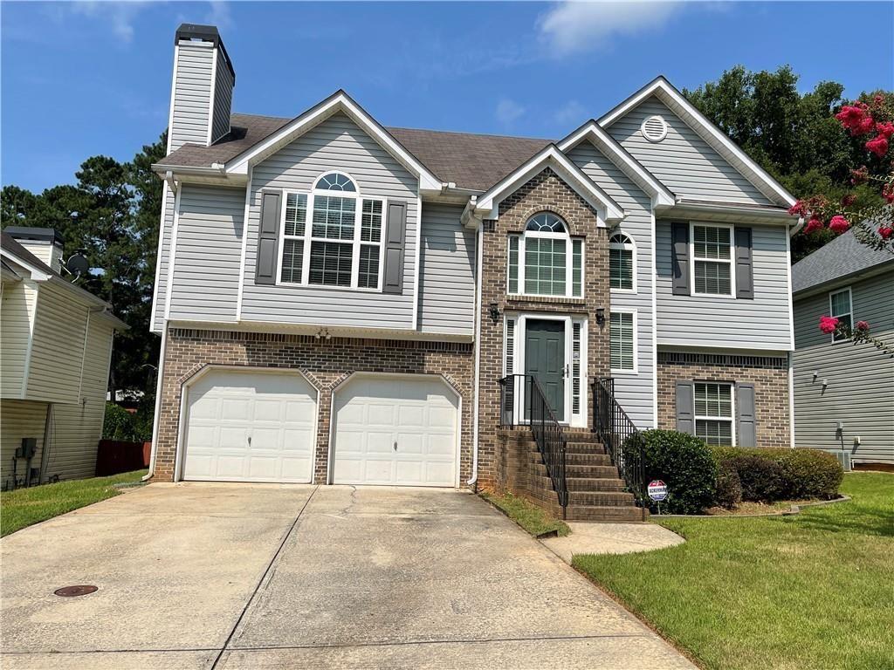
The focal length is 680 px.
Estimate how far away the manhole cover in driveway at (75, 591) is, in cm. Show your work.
Opposite edges: (53, 593), (98, 588)
True span ~ 38.4 cm
Span in pixels = sqrt((98 - 53)**2 + (593 - 588)**2) = 45 px
Depth = focal length * true span / span in pixels = 680 * 38.4 / 45 = 580.3 cm
